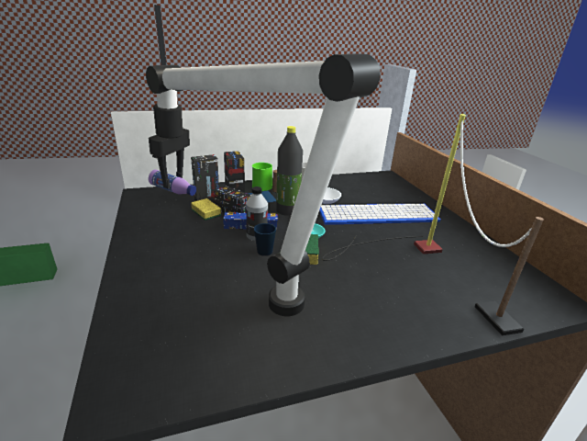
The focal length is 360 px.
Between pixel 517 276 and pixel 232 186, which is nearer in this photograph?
pixel 517 276

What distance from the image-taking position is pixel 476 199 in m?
1.303

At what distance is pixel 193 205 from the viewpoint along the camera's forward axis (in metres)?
1.305

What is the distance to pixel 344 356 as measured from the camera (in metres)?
0.772

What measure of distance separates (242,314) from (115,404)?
0.311 meters

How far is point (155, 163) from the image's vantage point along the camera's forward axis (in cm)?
157.2

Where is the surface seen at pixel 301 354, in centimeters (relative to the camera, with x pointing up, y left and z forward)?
(-28.3, -1.7, 77.2)

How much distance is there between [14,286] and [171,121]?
195.4 cm

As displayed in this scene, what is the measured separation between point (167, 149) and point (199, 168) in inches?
10.84

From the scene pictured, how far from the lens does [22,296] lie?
2139 millimetres

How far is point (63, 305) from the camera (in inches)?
82.24

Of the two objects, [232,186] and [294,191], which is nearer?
[294,191]

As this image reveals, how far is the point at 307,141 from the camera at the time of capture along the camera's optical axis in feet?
5.691

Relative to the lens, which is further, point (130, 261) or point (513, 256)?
point (513, 256)

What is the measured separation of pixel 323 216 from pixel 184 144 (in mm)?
528

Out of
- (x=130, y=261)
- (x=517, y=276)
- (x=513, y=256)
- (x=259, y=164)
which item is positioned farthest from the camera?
(x=259, y=164)

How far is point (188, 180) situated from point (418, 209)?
1000 millimetres

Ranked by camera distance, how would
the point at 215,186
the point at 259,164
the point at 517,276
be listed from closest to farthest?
1. the point at 517,276
2. the point at 215,186
3. the point at 259,164

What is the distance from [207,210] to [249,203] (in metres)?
0.221

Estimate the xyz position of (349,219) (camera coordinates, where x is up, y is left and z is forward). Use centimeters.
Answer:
(0.5, -20.0, 129.0)

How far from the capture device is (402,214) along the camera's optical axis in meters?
1.342

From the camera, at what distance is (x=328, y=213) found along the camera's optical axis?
4.327ft

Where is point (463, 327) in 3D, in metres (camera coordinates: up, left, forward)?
(-0.254, -0.405, 0.866)
